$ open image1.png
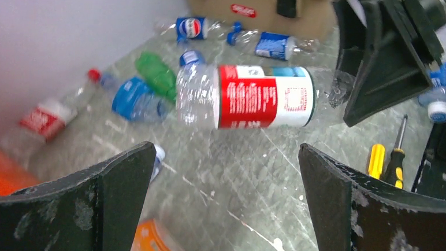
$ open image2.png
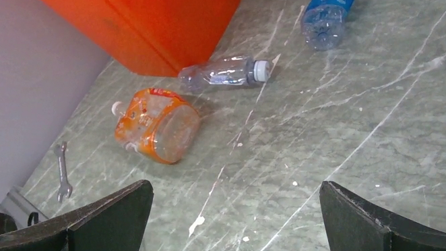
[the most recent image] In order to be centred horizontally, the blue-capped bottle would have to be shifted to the left.
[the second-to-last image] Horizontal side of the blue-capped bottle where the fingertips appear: right
